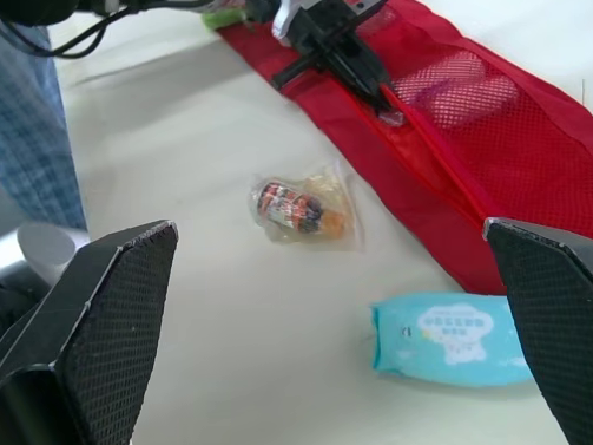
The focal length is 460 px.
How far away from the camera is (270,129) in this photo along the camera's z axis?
1.270 feet

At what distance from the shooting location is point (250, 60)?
1.426 feet

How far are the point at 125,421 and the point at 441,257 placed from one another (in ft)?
0.885

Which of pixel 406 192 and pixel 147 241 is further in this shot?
pixel 406 192

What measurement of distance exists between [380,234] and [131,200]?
0.196 metres

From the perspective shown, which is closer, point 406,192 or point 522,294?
point 522,294

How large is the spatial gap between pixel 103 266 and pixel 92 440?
25 millimetres

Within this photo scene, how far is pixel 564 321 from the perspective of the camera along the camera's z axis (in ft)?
0.251

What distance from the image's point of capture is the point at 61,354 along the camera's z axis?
0.056m

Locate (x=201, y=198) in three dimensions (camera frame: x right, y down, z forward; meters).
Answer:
(-0.074, -0.019, 0.354)

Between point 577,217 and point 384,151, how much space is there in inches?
5.51

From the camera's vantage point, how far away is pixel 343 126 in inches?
14.88

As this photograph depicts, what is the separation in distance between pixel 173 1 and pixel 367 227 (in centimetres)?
25.4

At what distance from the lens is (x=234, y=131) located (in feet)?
1.280

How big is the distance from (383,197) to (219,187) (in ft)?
0.415

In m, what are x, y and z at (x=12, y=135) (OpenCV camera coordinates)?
(-0.532, -0.163, 0.829)

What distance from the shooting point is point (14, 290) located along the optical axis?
1.305 ft

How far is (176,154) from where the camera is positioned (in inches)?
15.02

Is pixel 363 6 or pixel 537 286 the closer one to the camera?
pixel 537 286

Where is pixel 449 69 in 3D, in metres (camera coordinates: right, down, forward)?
(0.131, -0.132, 0.391)

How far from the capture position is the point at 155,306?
0.087 m
